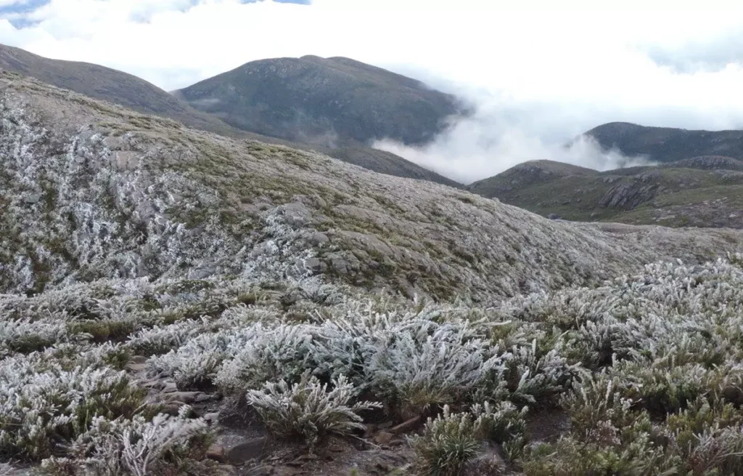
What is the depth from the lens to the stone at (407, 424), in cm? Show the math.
Edge pixels: (389, 432), (421, 417)
Real span parallel to the image plane ≈ 33.3 cm
Apparent span = √((421 - 389)² + (432 - 417)²) = 35 px
Focal length ≈ 470 px
Depth = focal length × real span / apparent span = 470 × 33.3 / 35 = 447.2 cm
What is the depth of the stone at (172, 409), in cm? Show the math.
Edge pixels: (163, 404), (185, 404)
Real span parallel to the image plane ≈ 22.3 cm
Apparent span = 185 - 163 = 22 px
Depth = focal length × real span / apparent span = 470 × 22.3 / 22 = 476.4 cm
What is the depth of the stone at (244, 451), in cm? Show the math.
Edge pixels: (225, 458), (267, 442)
Real span parallel to the image plane ≈ 39.2 cm
Apparent span = √((267 - 225)² + (458 - 442)²) = 45 px
Depth = focal length × real span / apparent span = 470 × 39.2 / 45 = 409.4 cm
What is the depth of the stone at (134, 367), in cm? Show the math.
Edge pixels: (125, 367), (146, 367)
Real span parallel to the image plane ≈ 28.0 cm
Apparent span = 146 - 125 = 21 px
Depth = focal length × real span / apparent span = 470 × 28.0 / 21 = 626.7 cm
